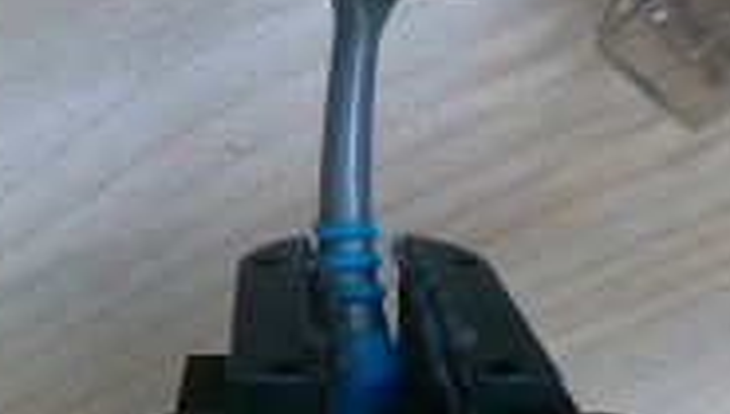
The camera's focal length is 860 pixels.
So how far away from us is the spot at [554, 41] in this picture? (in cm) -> 17.1cm.
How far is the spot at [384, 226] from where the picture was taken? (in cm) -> 15.7cm.
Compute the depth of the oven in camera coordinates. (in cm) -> Not in view.
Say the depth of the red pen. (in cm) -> Not in this picture.
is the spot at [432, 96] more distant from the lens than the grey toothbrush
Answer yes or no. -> Yes.
